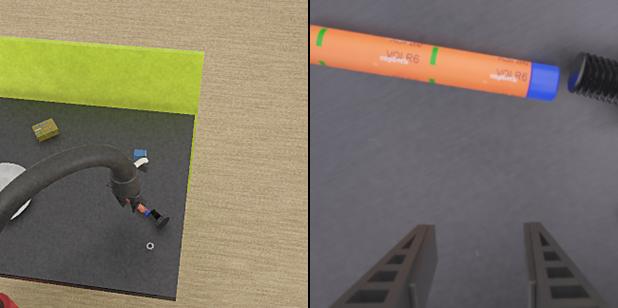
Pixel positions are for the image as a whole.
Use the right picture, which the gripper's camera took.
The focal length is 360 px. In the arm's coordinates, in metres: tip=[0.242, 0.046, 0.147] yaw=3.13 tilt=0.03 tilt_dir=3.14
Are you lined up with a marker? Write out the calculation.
Marker: pixel (424, 62)
Spot straight below the gripper: (484, 159)
Error right in the picture ≈ -0.026 m
Error up in the picture ≈ 0.057 m
Picture right, in the arm's axes = (cos(yaw), sin(yaw)) = (cos(3.13), sin(3.13)) = (-1.000, 0.012)
Picture up, in the arm's axes = (-sin(yaw), cos(yaw)) = (-0.012, -1.000)
Move = error right × picture right + error up × picture up = -0.026 × (-1.000, 0.012) + 0.057 × (-0.012, -1.000) = (0.025, -0.057) m
New position = tip + move = (0.242, 0.046) + (0.025, -0.057) = (0.267, -0.011) m
Distance to move = √(0.025² + (-0.057)²) = 0.062 m
Lined up (within 0.02 m)? 0.062 ≥ 0.02, so no
